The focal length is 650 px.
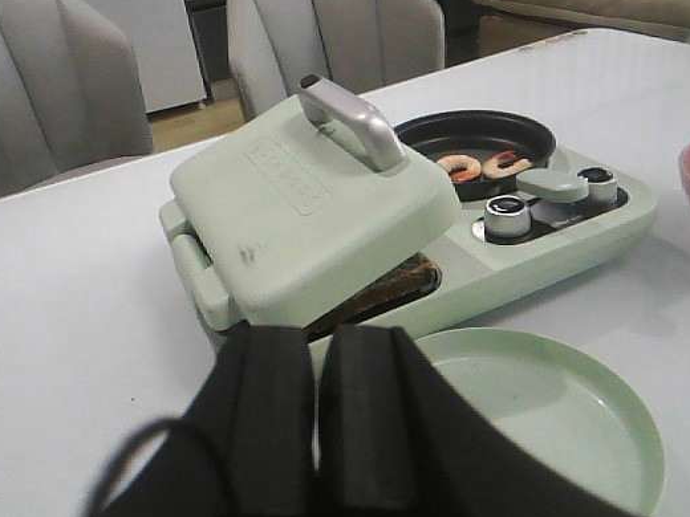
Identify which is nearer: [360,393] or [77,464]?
[360,393]

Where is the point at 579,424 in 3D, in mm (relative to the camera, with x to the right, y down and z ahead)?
(142, 101, 411)

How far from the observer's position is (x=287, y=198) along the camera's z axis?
468 millimetres

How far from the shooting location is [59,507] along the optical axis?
1.350 feet

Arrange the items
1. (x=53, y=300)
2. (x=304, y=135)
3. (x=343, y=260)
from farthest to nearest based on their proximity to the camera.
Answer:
(x=53, y=300) → (x=304, y=135) → (x=343, y=260)

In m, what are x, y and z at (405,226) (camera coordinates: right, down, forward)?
(0.038, -0.021, 0.413)

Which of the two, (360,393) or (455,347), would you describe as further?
(455,347)

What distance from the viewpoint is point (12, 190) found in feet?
5.077

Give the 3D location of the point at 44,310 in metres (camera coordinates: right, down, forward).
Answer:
(-0.277, 0.048, 0.598)

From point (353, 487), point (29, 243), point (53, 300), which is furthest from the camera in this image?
point (29, 243)

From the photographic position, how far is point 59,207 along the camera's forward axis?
0.780 m

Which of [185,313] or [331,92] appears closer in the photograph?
[331,92]

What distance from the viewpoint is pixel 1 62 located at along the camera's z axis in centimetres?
150.0

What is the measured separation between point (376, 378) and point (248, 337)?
0.023m

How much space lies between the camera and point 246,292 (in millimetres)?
409

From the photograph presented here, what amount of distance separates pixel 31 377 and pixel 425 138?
1.379 ft

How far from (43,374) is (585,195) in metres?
0.439

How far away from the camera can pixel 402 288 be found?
0.446 meters

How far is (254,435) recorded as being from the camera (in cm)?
8.5

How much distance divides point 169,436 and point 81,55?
5.492 ft

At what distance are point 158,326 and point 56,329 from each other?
95 millimetres

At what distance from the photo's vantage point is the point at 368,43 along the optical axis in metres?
1.412

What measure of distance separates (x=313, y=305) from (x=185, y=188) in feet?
0.644
